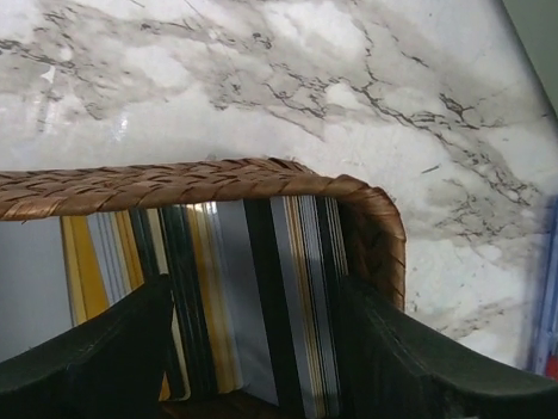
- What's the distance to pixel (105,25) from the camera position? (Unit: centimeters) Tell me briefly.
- The camera sees pixel (105,25) at a depth of 17.1 cm.
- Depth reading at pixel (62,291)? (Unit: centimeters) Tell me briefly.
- In this image, the depth of pixel (62,291) is roughly 15.7 cm.
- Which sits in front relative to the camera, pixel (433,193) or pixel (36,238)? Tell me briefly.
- From the camera's viewpoint, the closer of pixel (433,193) and pixel (36,238) is pixel (36,238).
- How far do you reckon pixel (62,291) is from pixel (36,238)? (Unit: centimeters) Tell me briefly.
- Pixel (36,238) lies at a distance from pixel (62,291) of about 2.0 cm.
